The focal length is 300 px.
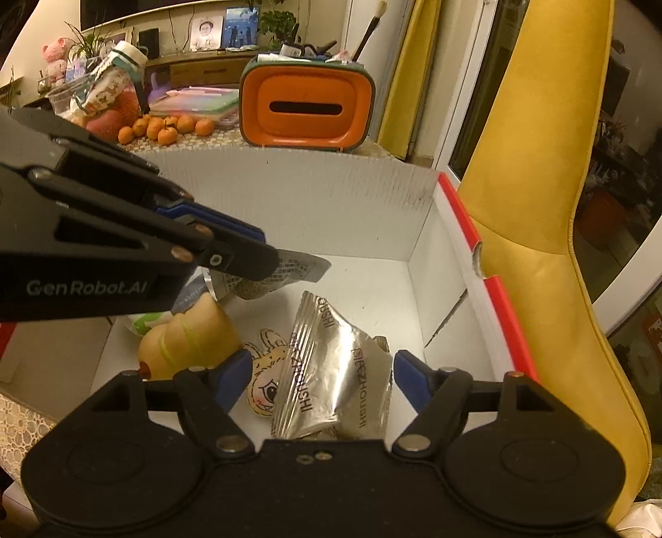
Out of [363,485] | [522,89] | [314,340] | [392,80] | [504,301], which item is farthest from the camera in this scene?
[392,80]

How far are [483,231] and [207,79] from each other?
1.605 metres

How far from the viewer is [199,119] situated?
1.580 ft

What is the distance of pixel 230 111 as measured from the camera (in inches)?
20.16

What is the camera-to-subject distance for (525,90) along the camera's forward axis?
0.262m

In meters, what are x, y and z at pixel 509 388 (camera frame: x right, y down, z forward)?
(0.053, 0.031, 0.073)

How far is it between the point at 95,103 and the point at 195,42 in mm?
1522

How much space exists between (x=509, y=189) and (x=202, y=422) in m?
0.398

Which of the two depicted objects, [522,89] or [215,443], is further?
[522,89]

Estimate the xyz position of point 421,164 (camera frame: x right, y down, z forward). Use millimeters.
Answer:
(530, -633, 1530)

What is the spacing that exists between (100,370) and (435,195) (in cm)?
31.4

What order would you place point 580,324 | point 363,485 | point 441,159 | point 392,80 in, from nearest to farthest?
point 363,485 < point 580,324 < point 392,80 < point 441,159

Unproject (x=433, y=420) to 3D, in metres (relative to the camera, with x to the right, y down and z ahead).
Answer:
(0.025, 0.032, 0.063)

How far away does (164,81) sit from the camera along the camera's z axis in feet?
4.193

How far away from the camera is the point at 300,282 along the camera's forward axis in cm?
27.9

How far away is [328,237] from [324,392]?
16.4cm

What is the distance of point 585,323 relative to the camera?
307mm

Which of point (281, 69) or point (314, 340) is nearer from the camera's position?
point (314, 340)

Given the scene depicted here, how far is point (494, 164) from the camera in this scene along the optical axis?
336 millimetres

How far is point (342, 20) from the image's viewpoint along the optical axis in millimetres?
1256

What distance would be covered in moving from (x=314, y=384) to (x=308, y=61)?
43.1 cm

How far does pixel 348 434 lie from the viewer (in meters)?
0.153
